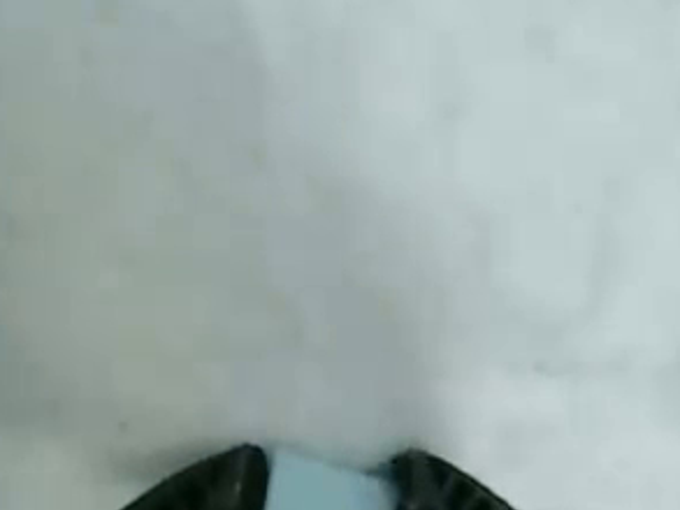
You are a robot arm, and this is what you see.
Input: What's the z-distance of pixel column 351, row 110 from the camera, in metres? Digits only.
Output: 0.131
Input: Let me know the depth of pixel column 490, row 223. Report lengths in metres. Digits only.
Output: 0.135
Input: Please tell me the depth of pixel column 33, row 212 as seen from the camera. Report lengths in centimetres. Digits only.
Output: 13.6
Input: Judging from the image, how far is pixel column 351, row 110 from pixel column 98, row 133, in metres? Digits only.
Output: 0.032
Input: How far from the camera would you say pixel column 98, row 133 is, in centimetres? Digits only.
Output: 13.3
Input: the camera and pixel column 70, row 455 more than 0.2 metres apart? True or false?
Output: false
